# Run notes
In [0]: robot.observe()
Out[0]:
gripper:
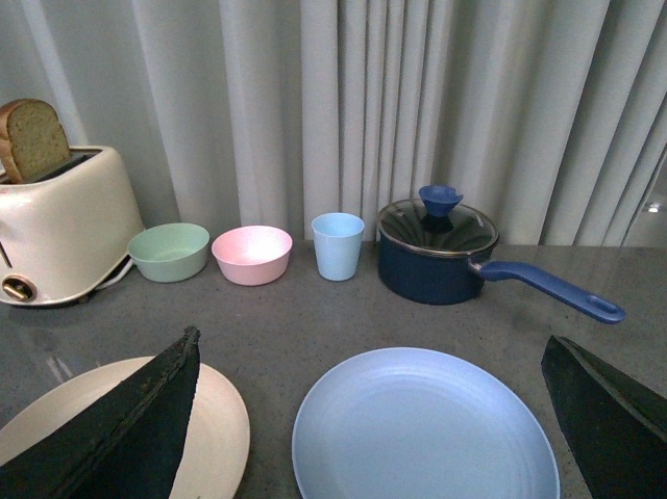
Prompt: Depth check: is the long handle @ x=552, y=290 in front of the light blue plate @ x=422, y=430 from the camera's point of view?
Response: No

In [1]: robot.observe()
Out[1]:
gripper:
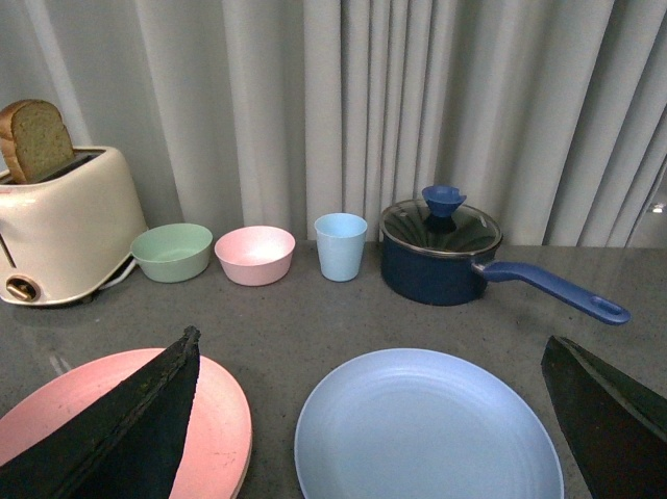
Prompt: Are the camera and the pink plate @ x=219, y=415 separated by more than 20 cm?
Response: Yes

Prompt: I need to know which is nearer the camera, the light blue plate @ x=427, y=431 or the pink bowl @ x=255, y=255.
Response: The light blue plate

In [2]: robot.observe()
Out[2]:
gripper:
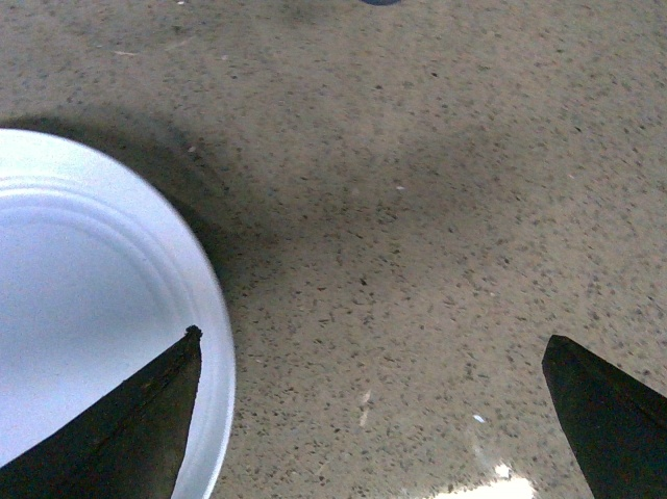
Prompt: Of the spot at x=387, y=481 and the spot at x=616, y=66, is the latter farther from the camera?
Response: Yes

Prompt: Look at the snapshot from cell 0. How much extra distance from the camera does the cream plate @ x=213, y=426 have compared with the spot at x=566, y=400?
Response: About 28.9 cm

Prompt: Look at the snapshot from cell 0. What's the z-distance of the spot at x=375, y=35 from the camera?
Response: About 54.6 cm

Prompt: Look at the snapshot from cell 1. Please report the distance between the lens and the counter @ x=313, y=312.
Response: About 55.5 cm

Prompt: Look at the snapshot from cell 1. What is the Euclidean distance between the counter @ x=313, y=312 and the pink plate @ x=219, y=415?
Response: About 20.1 cm

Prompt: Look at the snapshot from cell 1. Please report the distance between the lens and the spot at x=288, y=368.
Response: About 46.7 cm

